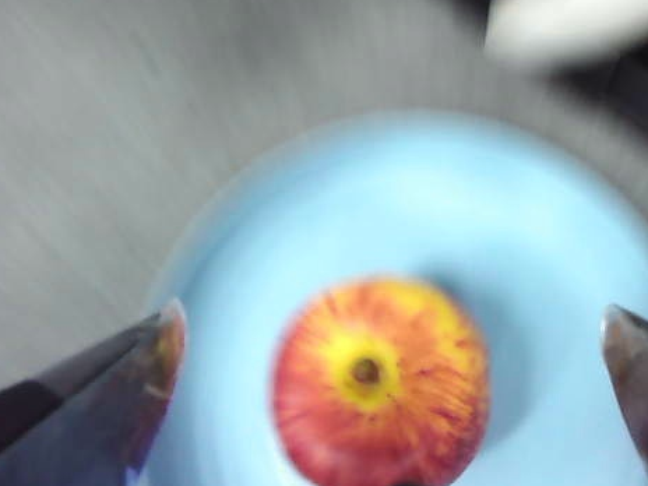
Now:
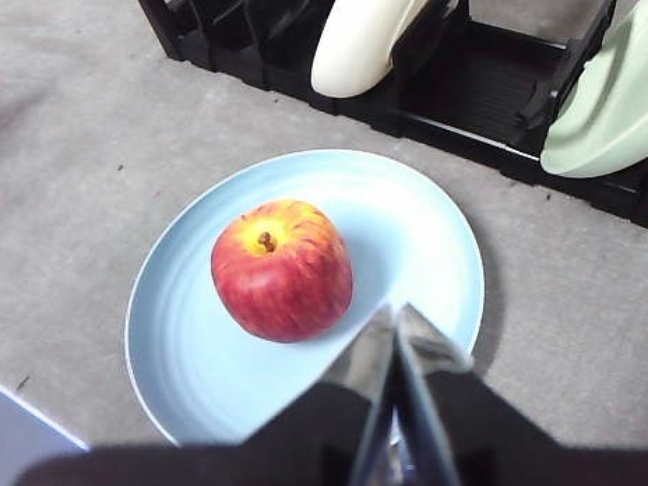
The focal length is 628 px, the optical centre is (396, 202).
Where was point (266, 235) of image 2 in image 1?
[375, 369]
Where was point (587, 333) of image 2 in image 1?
out of view
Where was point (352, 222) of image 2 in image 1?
[495, 256]
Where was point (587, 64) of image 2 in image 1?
out of view
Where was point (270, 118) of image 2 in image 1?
[387, 20]
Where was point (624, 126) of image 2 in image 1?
out of view
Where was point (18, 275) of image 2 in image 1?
out of view
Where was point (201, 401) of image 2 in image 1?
out of view
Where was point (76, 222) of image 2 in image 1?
[79, 145]
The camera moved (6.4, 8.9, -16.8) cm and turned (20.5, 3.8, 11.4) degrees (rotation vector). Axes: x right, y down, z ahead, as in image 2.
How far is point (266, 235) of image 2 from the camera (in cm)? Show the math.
Match in image 1: (375, 369)
Lens distortion: small
With the camera's turn undone = (375, 369) rotated by (-20.5, -3.8, -11.4) degrees = (390, 653)
Disparity in y = 653 - 235 = 418 px
Pixels from centre = 653 - 202 = 451 px
Depth = (focal length · move down - pixels from centre · move ahead) / disparity = (628 · 8.9 - 451 · (-16.8)) / 418 = (5589.2 - (-7576.8)) / 418 = 13166 / 418 = 31.5 cm
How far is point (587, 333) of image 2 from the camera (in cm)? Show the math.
Match in image 1: out of view, so can't triangulate
Depth ≈ 34.1 cm
